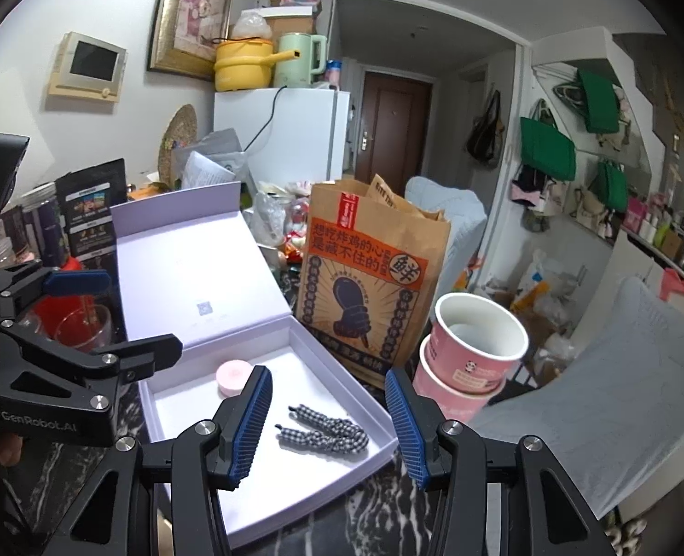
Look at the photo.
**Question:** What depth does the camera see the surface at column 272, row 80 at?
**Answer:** 88.2 cm

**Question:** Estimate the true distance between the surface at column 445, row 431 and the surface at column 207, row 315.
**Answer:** 32.9 cm

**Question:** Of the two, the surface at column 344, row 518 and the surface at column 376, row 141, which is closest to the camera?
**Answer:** the surface at column 344, row 518

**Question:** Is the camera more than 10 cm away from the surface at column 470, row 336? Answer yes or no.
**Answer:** yes

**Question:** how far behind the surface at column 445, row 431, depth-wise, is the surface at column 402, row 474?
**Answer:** 17.3 cm

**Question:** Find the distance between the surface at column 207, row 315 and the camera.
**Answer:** 33.3 cm

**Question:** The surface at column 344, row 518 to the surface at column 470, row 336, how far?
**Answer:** 21.8 cm

